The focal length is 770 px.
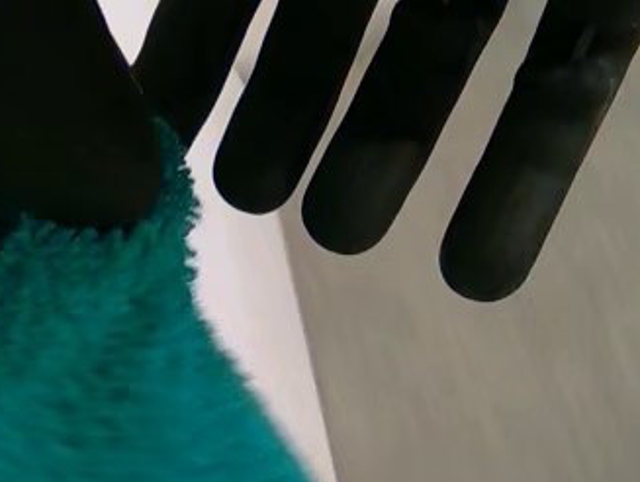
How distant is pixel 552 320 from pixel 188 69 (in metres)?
0.613

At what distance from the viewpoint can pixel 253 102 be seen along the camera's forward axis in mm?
148

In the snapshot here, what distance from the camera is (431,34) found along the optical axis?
143 mm

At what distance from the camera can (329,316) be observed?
77.5cm

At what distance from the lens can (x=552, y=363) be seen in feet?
2.239

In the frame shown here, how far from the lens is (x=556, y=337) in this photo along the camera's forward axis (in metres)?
0.692

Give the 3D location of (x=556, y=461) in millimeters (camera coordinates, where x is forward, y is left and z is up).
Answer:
(646, -193, -182)

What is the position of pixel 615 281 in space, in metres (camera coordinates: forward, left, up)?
(0.698, -0.256, -0.036)

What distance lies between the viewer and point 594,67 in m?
0.130

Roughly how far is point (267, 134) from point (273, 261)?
2.033 ft

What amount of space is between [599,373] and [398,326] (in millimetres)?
182

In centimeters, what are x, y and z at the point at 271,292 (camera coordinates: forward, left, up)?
(71.6, 4.6, -4.9)

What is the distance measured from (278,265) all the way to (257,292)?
0.101m

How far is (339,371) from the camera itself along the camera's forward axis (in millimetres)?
744

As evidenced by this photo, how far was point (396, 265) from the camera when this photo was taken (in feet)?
2.549

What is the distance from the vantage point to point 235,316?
0.598m

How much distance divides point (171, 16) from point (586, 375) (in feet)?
1.988
